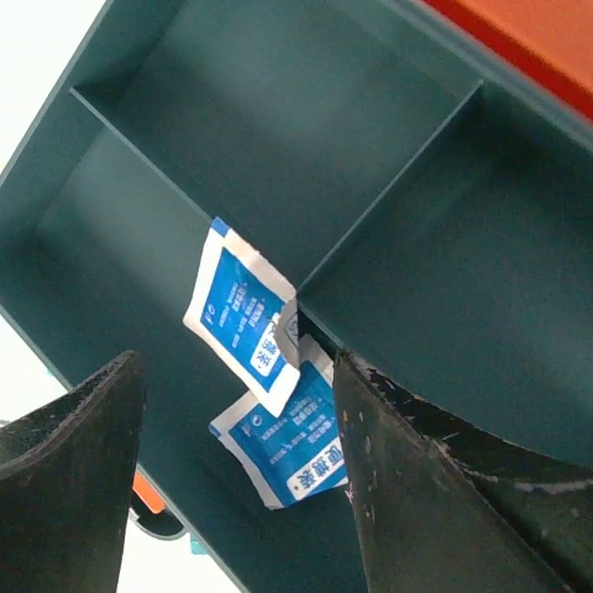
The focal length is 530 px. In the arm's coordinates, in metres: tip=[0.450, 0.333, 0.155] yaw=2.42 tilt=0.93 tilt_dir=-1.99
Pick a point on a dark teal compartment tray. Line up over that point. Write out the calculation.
Dark teal compartment tray: pixel (496, 256)
Where the gripper would land: (260, 352)
Error right in the picture: about 0.067 m
Error up in the picture: about 0.030 m
Picture right, in the arm's axes = (cos(yaw), sin(yaw)) = (cos(2.42), sin(2.42)) = (-0.751, 0.661)
Picture up, in the arm's axes = (-sin(yaw), cos(yaw)) = (-0.661, -0.751)
Move = error right * picture right + error up * picture up = 0.067 * (-0.751, 0.661) + 0.030 * (-0.661, -0.751) = (-0.070, 0.022) m
Target = tip + move = (0.450, 0.333) + (-0.070, 0.022) = (0.380, 0.355) m
Distance to move = sqrt((-0.070)^2 + 0.022^2) = 0.073 m
Lined up already (within 0.02 m)? 0.073 >= 0.02, so no
